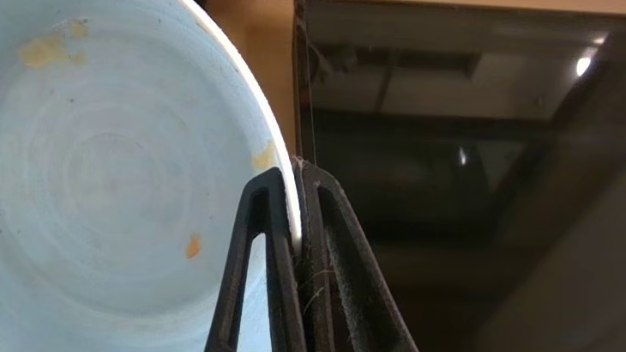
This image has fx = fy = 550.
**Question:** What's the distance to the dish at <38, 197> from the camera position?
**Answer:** 16.8cm

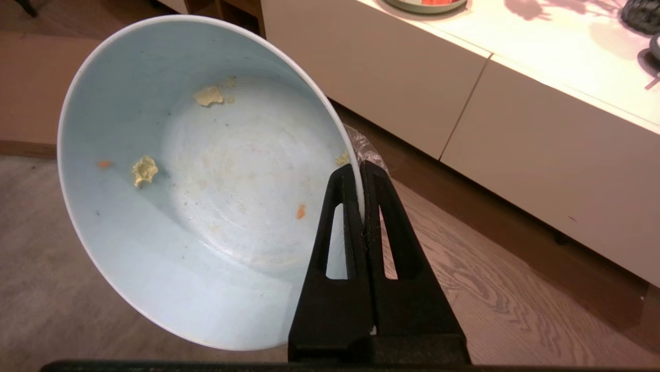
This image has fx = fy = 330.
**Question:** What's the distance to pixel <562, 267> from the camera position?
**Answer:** 80.8cm

